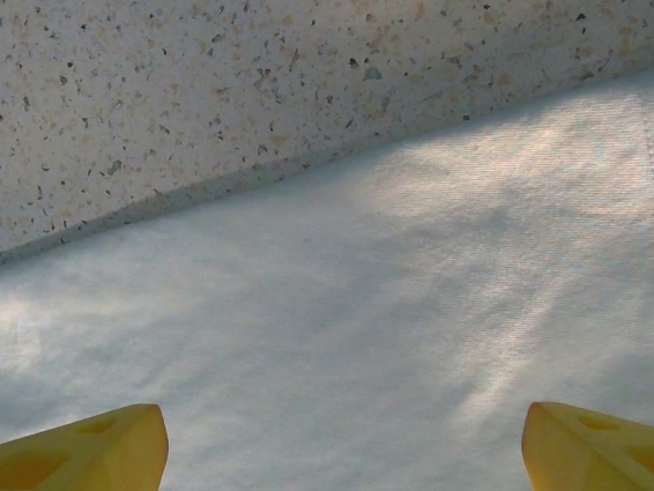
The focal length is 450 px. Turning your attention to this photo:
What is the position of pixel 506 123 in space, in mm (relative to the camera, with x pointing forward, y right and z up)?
(130, 52, 35)

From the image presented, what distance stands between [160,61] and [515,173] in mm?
124

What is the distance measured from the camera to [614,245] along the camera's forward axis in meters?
0.12

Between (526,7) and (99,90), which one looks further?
(99,90)

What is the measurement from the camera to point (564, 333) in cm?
13.2

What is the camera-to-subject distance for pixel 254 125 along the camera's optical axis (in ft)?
0.50

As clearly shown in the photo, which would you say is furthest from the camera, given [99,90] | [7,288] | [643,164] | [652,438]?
[7,288]

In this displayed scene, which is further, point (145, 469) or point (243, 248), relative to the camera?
point (243, 248)

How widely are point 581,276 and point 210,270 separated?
0.397 feet

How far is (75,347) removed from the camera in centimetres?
18.7

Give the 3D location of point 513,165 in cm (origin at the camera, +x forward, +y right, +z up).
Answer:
(13.1, 5.4, 2.3)

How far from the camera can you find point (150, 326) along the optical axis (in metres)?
0.17

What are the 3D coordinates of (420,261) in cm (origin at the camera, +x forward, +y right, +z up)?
(14.2, 2.9, -0.5)

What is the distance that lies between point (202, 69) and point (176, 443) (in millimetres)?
141

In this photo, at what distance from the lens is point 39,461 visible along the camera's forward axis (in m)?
0.07

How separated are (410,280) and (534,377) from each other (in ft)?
0.16

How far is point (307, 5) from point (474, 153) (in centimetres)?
6.9

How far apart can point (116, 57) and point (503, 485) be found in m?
0.20

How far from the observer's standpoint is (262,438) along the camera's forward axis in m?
0.17

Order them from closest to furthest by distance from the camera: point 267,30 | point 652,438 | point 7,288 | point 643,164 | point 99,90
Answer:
point 652,438, point 643,164, point 267,30, point 99,90, point 7,288

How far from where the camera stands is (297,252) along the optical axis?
0.503 feet

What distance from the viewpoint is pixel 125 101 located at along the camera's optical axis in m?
0.17

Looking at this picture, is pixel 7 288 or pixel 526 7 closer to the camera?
pixel 526 7
